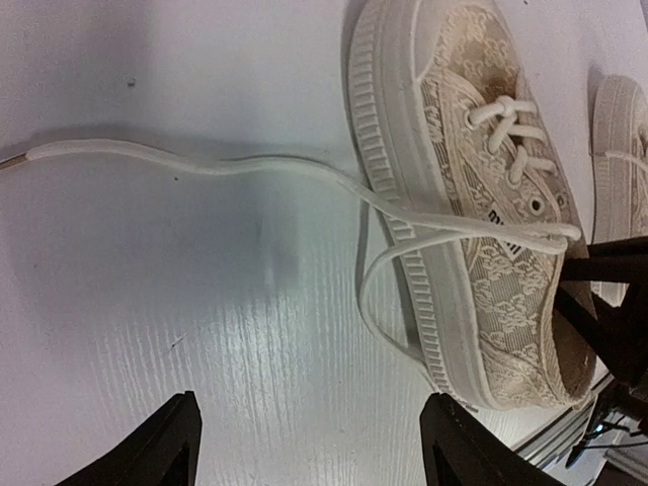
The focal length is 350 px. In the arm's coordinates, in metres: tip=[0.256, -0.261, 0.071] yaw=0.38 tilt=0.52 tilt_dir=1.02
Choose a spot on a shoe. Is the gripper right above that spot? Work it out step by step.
Shoe: pixel (453, 141)
Spot straight below the gripper: (254, 328)
Error right in the image ≈ 0.069 m
Error up in the image ≈ 0.084 m
Image right, in the arm's axes = (cos(yaw), sin(yaw)) = (cos(0.38), sin(0.38)) = (0.929, 0.371)
Image up, in the arm's axes = (-sin(yaw), cos(yaw)) = (-0.371, 0.929)
Move = error right * image right + error up * image up = 0.069 * (0.929, 0.371) + 0.084 * (-0.371, 0.929) = (0.033, 0.104) m
Goal = tip + move = (0.256, -0.261) + (0.033, 0.104) = (0.289, -0.157) m
Length of the move = sqrt(0.033^2 + 0.104^2) = 0.109 m
Lined up (within 0.02 m)? 0.109 >= 0.02, so no
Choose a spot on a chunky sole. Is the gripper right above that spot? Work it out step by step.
Chunky sole: pixel (386, 98)
Spot straight below the gripper: (254, 328)
Error right in the image ≈ 0.052 m
Error up in the image ≈ 0.104 m
Image right, in the arm's axes = (cos(yaw), sin(yaw)) = (cos(0.38), sin(0.38)) = (0.929, 0.371)
Image up, in the arm's axes = (-sin(yaw), cos(yaw)) = (-0.371, 0.929)
Move = error right * image right + error up * image up = 0.052 * (0.929, 0.371) + 0.104 * (-0.371, 0.929) = (0.010, 0.116) m
Goal = tip + move = (0.256, -0.261) + (0.010, 0.116) = (0.266, -0.145) m
Length of the move = sqrt(0.010^2 + 0.116^2) = 0.116 m
Lined up (within 0.02 m)? 0.116 >= 0.02, so no
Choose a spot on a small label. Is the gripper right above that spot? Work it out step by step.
Small label: pixel (511, 250)
Spot straight below the gripper: (254, 328)
Error right in the image ≈ 0.093 m
Error up in the image ≈ 0.041 m
Image right, in the arm's axes = (cos(yaw), sin(yaw)) = (cos(0.38), sin(0.38)) = (0.929, 0.371)
Image up, in the arm's axes = (-sin(yaw), cos(yaw)) = (-0.371, 0.929)
Move = error right * image right + error up * image up = 0.093 * (0.929, 0.371) + 0.041 * (-0.371, 0.929) = (0.071, 0.073) m
Goal = tip + move = (0.256, -0.261) + (0.071, 0.073) = (0.327, -0.188) m
Length of the move = sqrt(0.071^2 + 0.073^2) = 0.102 m
Lined up (within 0.02 m)? 0.102 >= 0.02, so no
